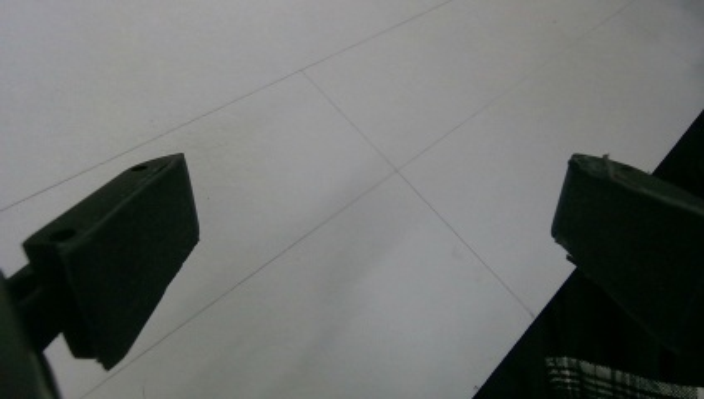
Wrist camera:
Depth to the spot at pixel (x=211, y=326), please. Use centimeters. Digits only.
15.8
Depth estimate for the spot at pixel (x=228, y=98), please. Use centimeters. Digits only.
21.5
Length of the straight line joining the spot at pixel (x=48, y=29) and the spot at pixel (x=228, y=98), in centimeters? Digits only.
11.5
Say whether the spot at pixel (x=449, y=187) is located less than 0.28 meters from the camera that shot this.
yes
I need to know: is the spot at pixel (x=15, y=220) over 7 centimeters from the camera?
yes
